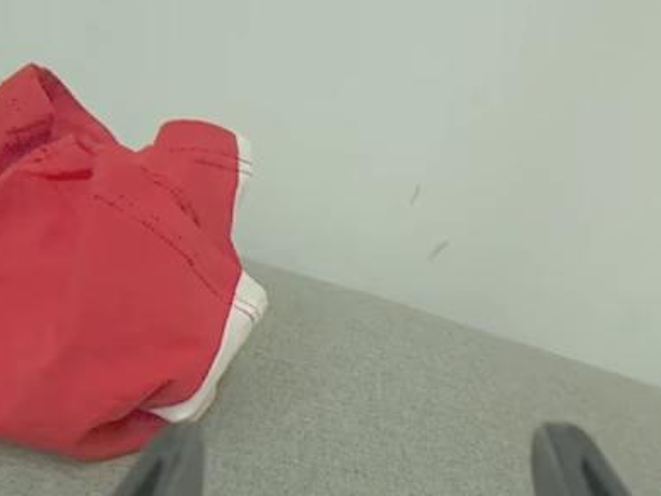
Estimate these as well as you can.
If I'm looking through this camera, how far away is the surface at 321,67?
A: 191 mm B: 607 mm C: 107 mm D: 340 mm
B
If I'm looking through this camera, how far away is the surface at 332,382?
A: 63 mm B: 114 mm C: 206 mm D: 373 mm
D
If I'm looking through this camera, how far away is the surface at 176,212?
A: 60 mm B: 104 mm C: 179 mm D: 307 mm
D
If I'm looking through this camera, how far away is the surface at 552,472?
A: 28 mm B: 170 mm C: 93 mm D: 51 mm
C
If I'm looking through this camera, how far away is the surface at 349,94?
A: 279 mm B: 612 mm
B
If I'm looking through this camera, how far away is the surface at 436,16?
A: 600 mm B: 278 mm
A
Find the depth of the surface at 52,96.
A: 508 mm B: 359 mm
B
